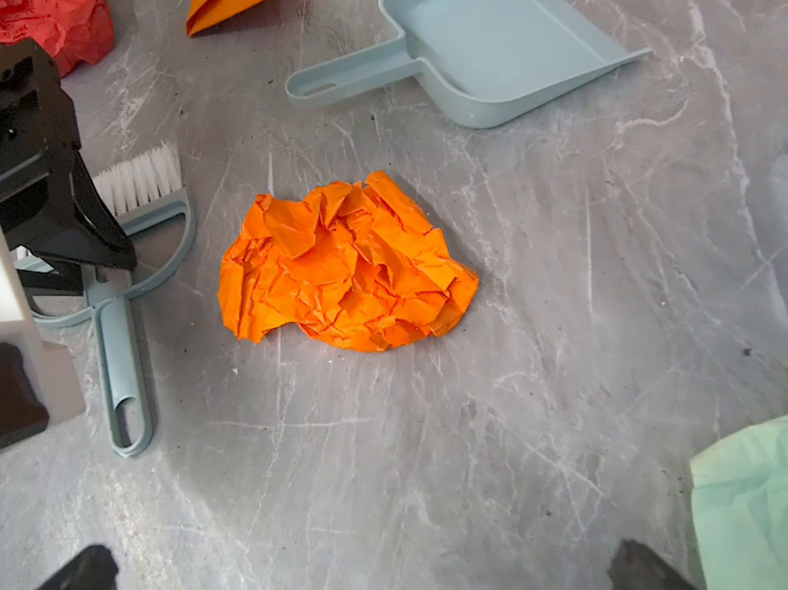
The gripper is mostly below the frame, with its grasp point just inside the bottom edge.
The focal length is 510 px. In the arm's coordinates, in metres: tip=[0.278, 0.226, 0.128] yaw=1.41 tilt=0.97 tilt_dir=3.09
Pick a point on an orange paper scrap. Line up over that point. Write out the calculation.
Orange paper scrap: at (337, 263)
Going straight down, the gripper lands at: (404, 568)
Offset right in the image: about -0.025 m
Offset up in the image: about 0.122 m
Image right, in the arm's axes = (cos(yaw), sin(yaw)) = (cos(1.41), sin(1.41)) = (0.160, 0.987)
Image up, in the arm's axes = (-sin(yaw), cos(yaw)) = (-0.987, 0.160)
Move = offset right * image right + offset up * image up = -0.025 * (0.160, 0.987) + 0.122 * (-0.987, 0.160) = (-0.124, -0.005) m
New position = tip + move = (0.278, 0.226) + (-0.124, -0.005) = (0.154, 0.221) m
Distance to move = sqrt((-0.124)^2 + (-0.005)^2) = 0.124 m
Lined up before moving (within 0.02 m)? 0.124 >= 0.02, so no
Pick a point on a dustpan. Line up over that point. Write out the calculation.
Dustpan: at (497, 47)
Going straight down, the gripper lands at: (404, 568)
Offset right in the image: about 0.069 m
Offset up in the image: about 0.259 m
Image right, in the arm's axes = (cos(yaw), sin(yaw)) = (cos(1.41), sin(1.41)) = (0.160, 0.987)
Image up, in the arm's axes = (-sin(yaw), cos(yaw)) = (-0.987, 0.160)
Move = offset right * image right + offset up * image up = 0.069 * (0.160, 0.987) + 0.259 * (-0.987, 0.160) = (-0.245, 0.110) m
New position = tip + move = (0.278, 0.226) + (-0.245, 0.110) = (0.033, 0.336) m
Distance to move = sqrt((-0.245)^2 + 0.110^2) = 0.269 m
Lined up before moving (within 0.02 m)? 0.269 >= 0.02, so no
